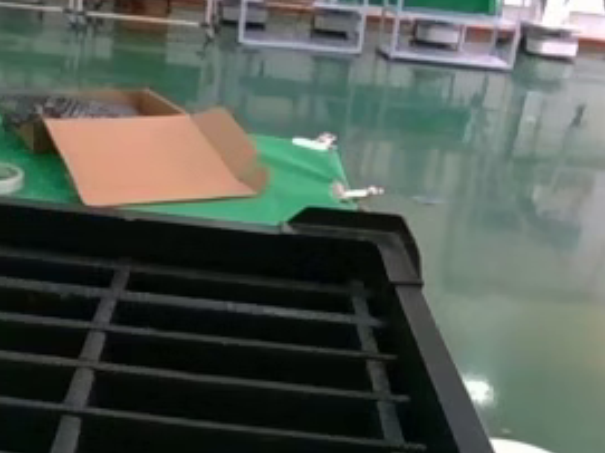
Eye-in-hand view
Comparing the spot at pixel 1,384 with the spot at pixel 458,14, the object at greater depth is the spot at pixel 458,14.
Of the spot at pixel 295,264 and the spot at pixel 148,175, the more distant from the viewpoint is the spot at pixel 148,175.
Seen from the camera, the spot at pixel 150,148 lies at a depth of 1177 mm.
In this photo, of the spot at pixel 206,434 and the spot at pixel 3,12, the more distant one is the spot at pixel 3,12.
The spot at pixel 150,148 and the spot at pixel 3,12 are 5681 mm apart.
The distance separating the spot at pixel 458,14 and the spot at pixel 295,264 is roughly 5747 mm.
